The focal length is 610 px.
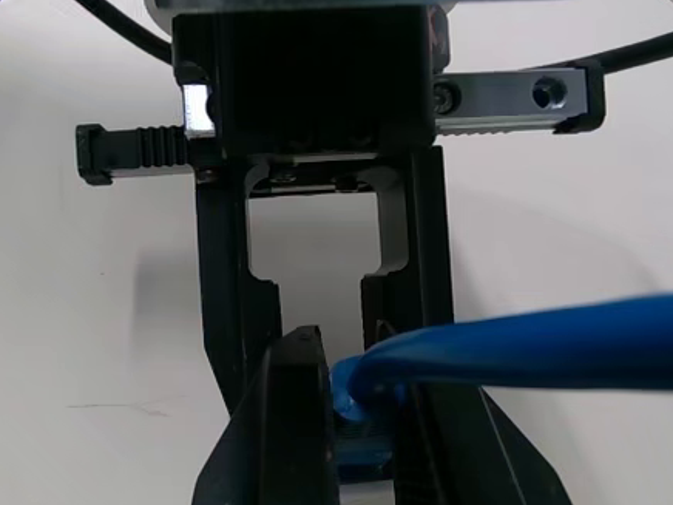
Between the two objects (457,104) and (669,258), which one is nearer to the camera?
(457,104)

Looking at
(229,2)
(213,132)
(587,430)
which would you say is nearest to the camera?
(229,2)

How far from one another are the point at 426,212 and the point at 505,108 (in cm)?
2.5

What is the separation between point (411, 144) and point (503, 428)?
53 mm

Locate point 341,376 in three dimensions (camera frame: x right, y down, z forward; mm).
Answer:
(1, 17, 81)

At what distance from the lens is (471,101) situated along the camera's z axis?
0.396ft

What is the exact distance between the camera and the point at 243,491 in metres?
0.062

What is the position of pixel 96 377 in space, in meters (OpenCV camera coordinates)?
(-0.065, 0.034, 0.158)

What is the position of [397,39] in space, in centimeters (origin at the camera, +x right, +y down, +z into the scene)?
(1.0, -3.5, 10.4)

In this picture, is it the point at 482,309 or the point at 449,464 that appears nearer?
the point at 449,464

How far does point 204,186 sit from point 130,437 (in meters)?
0.073

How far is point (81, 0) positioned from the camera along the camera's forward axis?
0.484ft

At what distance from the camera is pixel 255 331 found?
117mm

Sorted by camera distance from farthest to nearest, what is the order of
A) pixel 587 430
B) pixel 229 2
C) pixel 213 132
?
pixel 587 430
pixel 213 132
pixel 229 2

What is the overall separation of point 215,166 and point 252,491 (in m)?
0.068

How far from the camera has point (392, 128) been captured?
0.344 feet

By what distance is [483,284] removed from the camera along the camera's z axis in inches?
7.73

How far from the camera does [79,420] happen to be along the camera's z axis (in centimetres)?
15.0

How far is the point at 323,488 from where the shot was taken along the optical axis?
0.204ft

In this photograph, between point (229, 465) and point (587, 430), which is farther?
point (587, 430)

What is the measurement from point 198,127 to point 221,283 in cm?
2.9

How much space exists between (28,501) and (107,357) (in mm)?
42

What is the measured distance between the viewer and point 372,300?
0.133 metres
